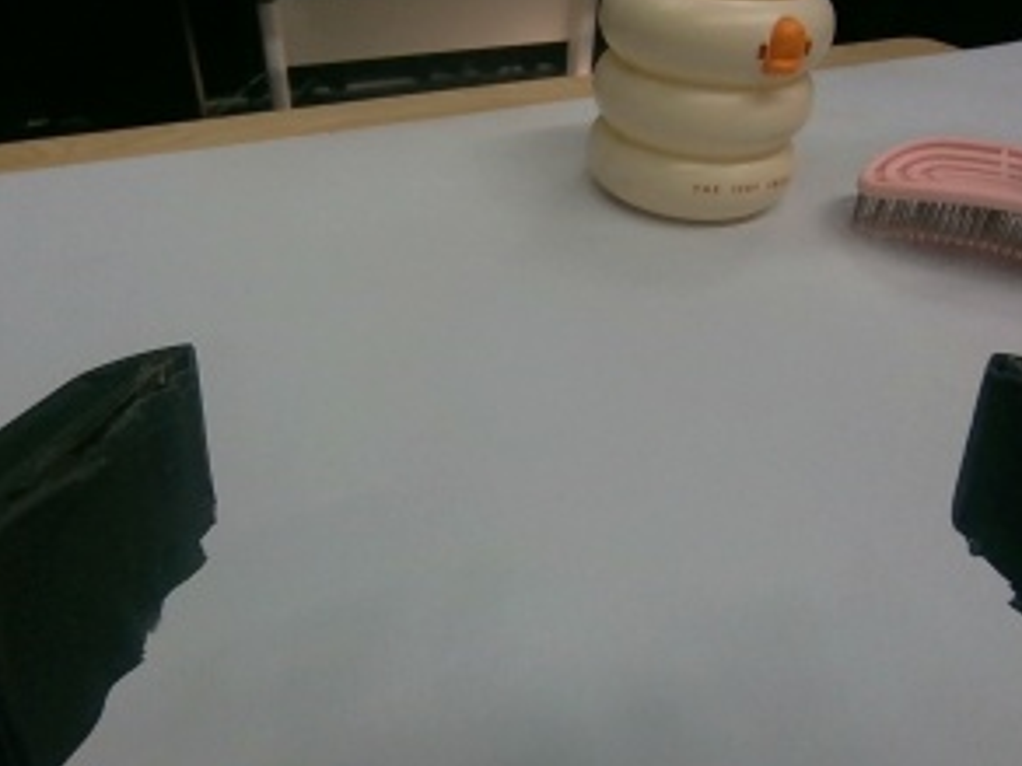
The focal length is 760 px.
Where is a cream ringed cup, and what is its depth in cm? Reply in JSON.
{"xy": [715, 99], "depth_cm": 32.3}
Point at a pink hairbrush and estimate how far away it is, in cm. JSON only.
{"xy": [995, 194], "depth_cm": 32.7}
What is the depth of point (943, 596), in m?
0.201
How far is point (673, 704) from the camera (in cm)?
17.5
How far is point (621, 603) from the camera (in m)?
0.196
